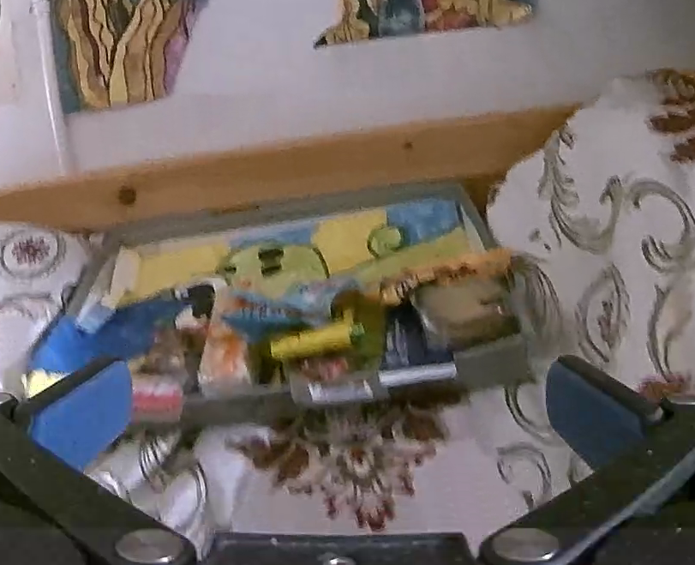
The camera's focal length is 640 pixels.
nearer to lens (the surface at <398, 510> / the surface at <62, 82>): the surface at <398, 510>
the surface at <421, 13> depth estimate: 61.3 cm
the surface at <161, 225> depth estimate: 61.7 cm
how much farther the surface at <345, 20> is than the surface at <431, 471>: 25.4 cm
sensor-to-surface at <403, 147> distance: 59.2 cm
measured distance the surface at <345, 20> to the surface at <403, 147>: 15.3 cm
